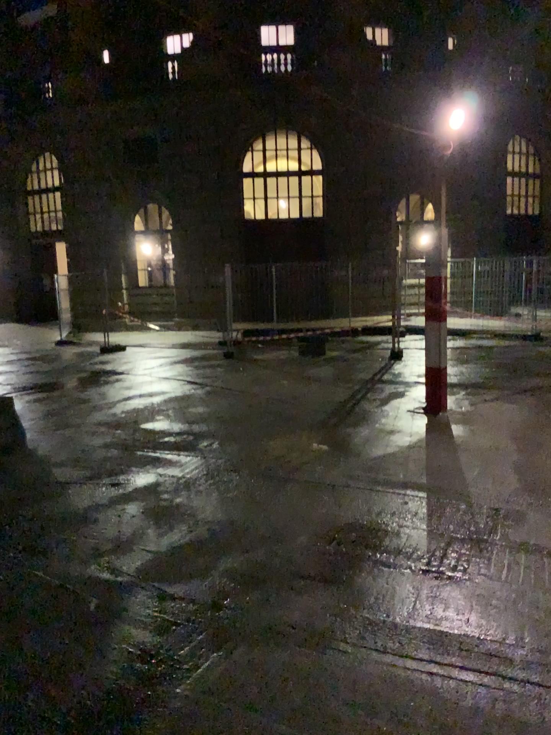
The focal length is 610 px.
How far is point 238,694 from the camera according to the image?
7.06 ft

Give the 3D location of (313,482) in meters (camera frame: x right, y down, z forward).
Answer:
(0.28, 0.90, 4.47)

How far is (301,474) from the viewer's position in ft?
15.3

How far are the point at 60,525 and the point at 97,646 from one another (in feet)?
4.68

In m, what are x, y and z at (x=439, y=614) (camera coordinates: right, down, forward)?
(0.72, 1.11, 2.66)

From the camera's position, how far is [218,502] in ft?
13.5

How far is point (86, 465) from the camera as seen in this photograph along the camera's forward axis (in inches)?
195

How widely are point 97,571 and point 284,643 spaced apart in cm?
114

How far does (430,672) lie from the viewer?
227cm

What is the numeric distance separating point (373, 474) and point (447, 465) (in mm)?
629

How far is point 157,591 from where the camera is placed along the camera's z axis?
9.51 ft

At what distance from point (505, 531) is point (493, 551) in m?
0.31

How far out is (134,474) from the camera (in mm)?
4707

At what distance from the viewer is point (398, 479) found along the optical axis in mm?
4473

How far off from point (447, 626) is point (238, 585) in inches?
38.7

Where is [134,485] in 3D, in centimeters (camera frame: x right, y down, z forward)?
(-102, 92, 446)

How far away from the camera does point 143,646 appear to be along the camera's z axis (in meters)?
2.45
